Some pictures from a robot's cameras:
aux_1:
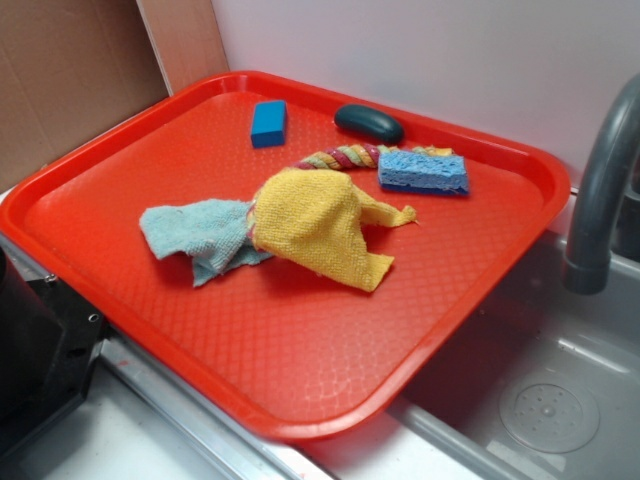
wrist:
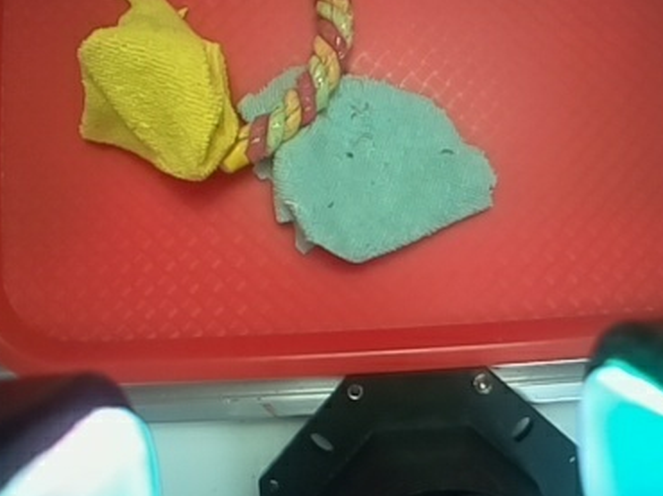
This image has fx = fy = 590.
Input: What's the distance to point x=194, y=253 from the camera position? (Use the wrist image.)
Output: Looks like 11.8 in.
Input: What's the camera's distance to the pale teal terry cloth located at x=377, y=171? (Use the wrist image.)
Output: I'd say 11.2 in.
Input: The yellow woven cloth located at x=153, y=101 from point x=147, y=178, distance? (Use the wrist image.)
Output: Around 2.0 in.
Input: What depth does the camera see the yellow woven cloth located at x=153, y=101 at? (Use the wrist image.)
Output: It's 10.3 in away.
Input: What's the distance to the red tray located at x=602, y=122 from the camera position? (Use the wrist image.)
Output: I'd say 11.4 in.
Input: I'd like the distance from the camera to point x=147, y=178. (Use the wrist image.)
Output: That's 11.8 in.
